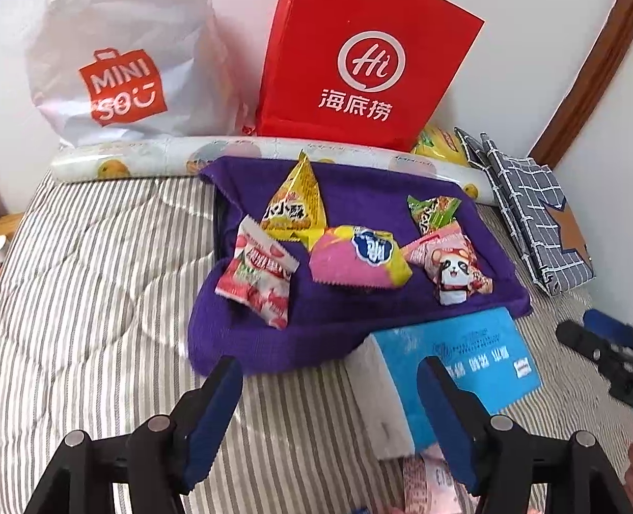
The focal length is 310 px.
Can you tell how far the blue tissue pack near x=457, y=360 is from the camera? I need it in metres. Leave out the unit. 0.201
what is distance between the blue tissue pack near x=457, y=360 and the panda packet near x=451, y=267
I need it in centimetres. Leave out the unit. 10.0
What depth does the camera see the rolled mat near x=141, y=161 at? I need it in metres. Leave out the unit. 0.294
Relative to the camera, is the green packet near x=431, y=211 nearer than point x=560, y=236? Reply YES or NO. YES.
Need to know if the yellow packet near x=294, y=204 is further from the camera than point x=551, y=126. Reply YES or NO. NO.
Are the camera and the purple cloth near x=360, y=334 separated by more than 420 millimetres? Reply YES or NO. NO.
